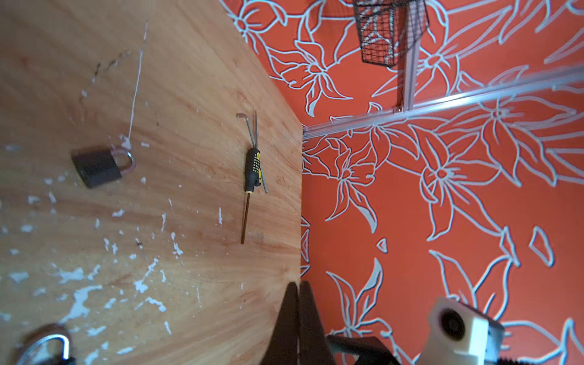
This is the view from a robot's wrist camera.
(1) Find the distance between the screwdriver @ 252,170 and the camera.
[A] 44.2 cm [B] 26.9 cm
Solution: A
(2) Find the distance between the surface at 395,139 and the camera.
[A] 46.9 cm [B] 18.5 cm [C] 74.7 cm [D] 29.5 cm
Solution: C
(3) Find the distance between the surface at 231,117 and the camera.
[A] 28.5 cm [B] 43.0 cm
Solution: B
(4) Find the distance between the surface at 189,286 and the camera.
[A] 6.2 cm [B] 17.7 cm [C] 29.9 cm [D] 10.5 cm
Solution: C
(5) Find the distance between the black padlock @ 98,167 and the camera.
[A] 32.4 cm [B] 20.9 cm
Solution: B
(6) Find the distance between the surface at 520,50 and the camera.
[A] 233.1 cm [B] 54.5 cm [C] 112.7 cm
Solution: B
